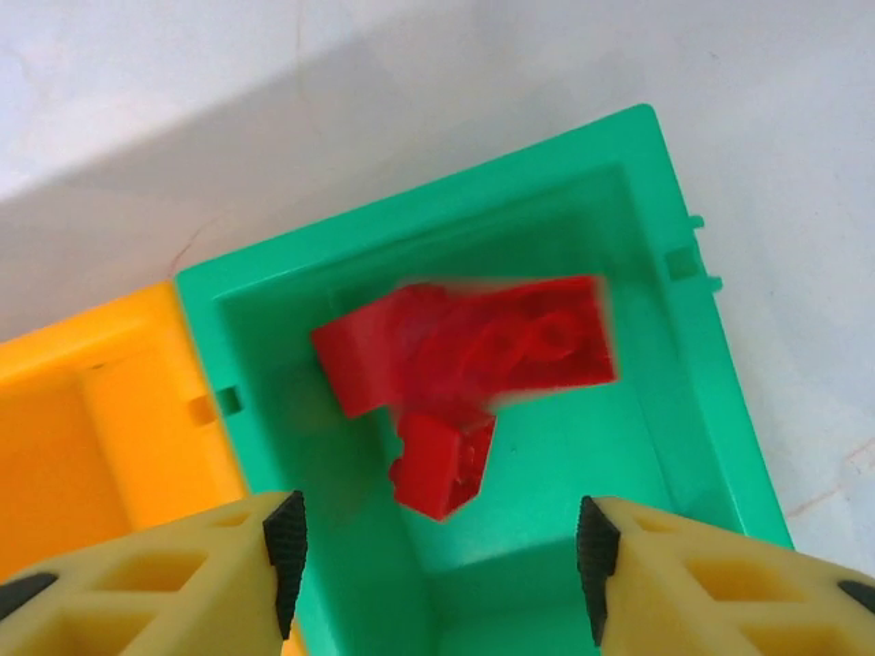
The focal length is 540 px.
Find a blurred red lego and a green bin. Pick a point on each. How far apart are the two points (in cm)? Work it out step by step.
Blurred red lego: pixel (479, 343), depth ≈ 15.8 cm
Green bin: pixel (684, 412), depth ≈ 13.8 cm
Offset in the image plane ≈ 5.4 cm
Depth offset = 15.8 - 13.8 = 2.0 cm
Distance = √(offset in the image plane² + depth offset²) = √(5.4² + 2.0²) = 5.8 cm
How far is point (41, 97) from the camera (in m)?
0.220
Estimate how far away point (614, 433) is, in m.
0.196
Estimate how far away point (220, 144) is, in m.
0.210
